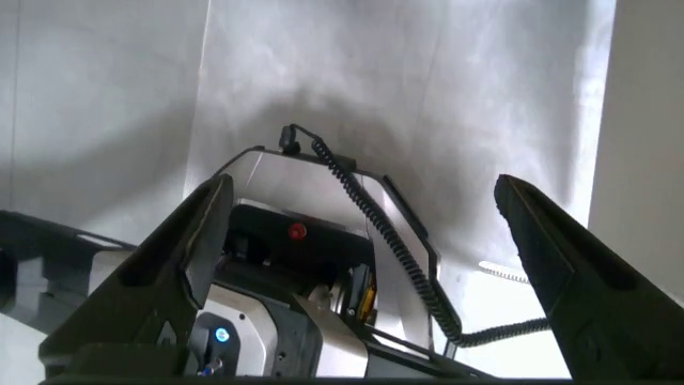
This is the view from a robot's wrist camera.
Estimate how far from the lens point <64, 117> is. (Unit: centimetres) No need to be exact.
61 cm, roughly.
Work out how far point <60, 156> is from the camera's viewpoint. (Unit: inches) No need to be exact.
About 25 in.
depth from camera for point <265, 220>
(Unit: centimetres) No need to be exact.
Roughly 59 cm from the viewpoint.
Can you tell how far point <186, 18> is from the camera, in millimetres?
About 791 mm from the camera.
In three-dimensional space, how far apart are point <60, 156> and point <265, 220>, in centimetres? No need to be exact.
roughly 40 cm
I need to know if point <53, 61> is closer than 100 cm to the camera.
yes
